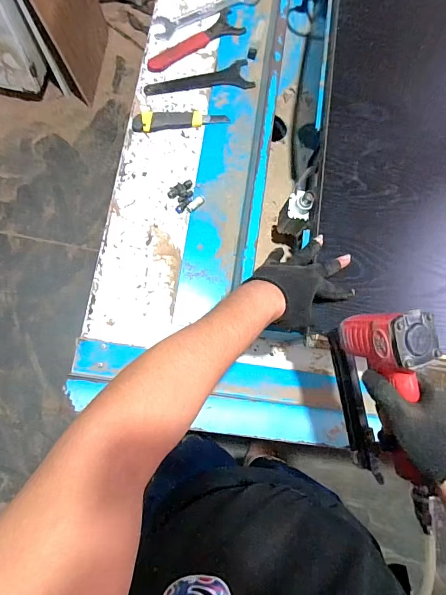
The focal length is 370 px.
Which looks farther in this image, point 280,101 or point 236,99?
point 280,101

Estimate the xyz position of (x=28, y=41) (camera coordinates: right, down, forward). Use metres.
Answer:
(-0.669, -0.882, 1.280)

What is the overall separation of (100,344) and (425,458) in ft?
1.797

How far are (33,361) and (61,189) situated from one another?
0.672m

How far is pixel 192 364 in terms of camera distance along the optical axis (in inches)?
13.55

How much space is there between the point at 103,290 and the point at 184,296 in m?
0.154

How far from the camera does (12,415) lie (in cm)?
131.8

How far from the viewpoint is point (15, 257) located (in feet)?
4.723

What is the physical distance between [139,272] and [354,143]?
0.449 meters

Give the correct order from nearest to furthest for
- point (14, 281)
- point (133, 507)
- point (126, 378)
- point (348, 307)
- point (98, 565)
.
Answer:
point (98, 565), point (133, 507), point (126, 378), point (348, 307), point (14, 281)

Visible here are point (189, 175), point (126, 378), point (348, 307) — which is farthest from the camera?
point (189, 175)

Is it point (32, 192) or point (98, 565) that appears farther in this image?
point (32, 192)

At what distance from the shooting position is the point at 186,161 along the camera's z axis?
780 mm

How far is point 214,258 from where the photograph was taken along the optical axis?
75.0 centimetres

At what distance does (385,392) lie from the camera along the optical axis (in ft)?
1.336

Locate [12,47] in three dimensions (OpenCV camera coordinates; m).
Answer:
(-0.715, -0.849, 1.259)

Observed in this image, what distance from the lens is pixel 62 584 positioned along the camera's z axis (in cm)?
18.9

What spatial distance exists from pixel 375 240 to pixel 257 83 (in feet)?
1.559

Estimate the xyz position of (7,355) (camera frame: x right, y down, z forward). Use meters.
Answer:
(-0.787, 0.212, 1.361)

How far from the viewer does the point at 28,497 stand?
0.231 m

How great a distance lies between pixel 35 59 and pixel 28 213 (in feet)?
1.819

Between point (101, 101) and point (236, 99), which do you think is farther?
point (101, 101)

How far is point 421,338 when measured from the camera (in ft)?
1.279
